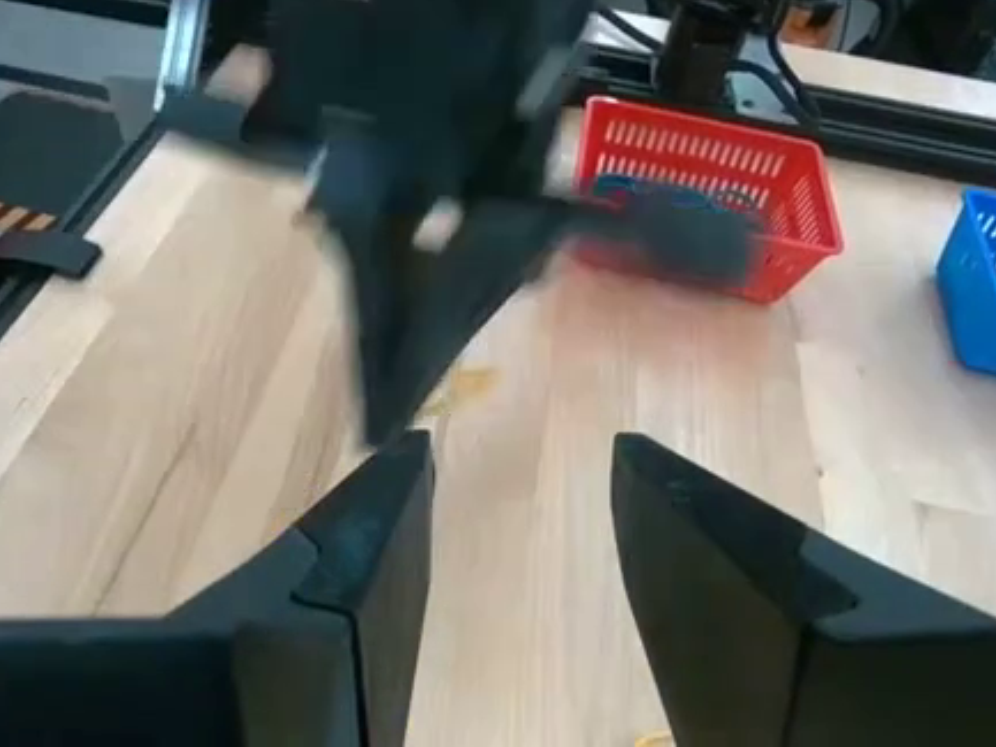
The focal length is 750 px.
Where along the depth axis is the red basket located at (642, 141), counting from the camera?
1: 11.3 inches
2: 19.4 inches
2
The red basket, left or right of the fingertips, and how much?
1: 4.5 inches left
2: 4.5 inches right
2
